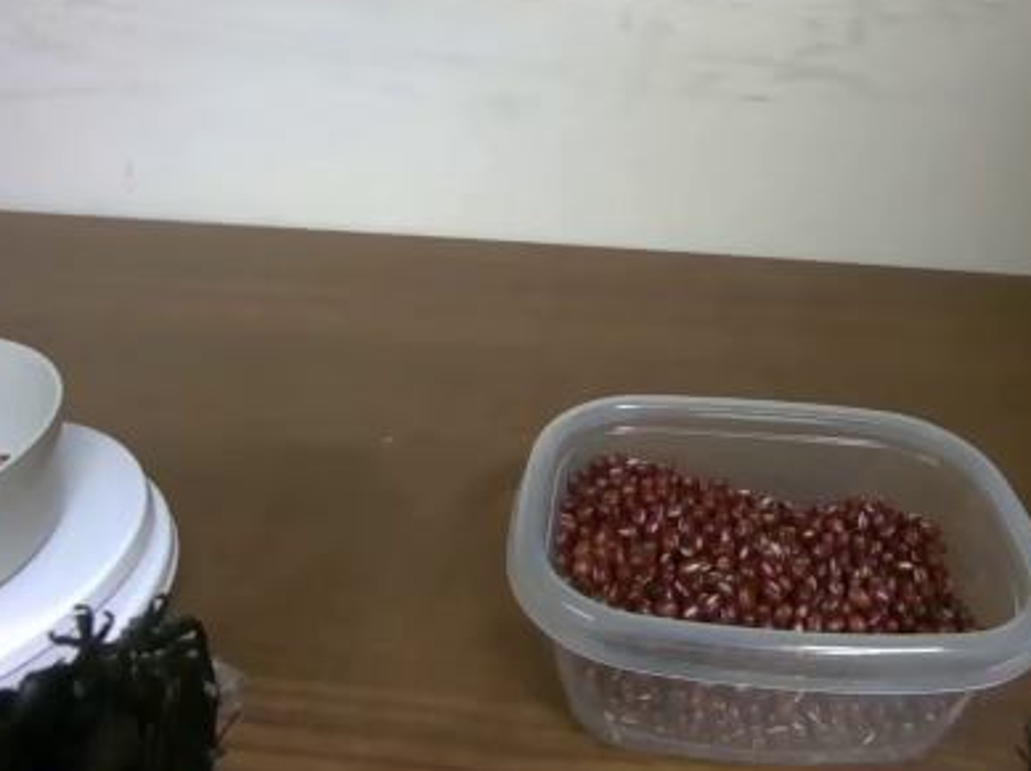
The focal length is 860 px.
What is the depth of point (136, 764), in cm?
8.3
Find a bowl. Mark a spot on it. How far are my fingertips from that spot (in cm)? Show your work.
Where the fingertips would meet: pixel (637, 667), depth ≈ 9.5 cm
Bowl: pixel (714, 692), depth ≈ 24.3 cm
Ahead = object depth - fingertip depth = 24.3 - 9.5 = 14.8 cm
Right of the fingertips ≈ 2.1 cm
Down from the fingertips ≈ 6.2 cm
Straight-line distance = √(ahead² + right² + down²) = √(14.8² + 2.1² + 6.2²) = 16.2 cm
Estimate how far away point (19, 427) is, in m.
0.307
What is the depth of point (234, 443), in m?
0.401
